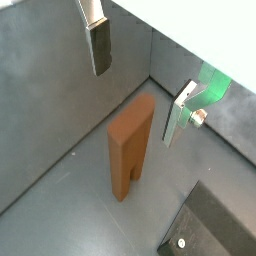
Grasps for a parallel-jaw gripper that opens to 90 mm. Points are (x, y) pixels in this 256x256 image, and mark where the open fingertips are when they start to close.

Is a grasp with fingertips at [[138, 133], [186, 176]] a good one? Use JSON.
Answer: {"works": false, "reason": "finger_hits_object"}

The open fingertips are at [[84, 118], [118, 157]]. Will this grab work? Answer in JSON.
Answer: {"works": false, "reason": "finger_hits_object"}

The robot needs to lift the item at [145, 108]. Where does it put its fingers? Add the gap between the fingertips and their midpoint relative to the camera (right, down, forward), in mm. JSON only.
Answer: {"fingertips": [[117, 113], [150, 161]], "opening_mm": 67, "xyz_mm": [9, 7, 196]}

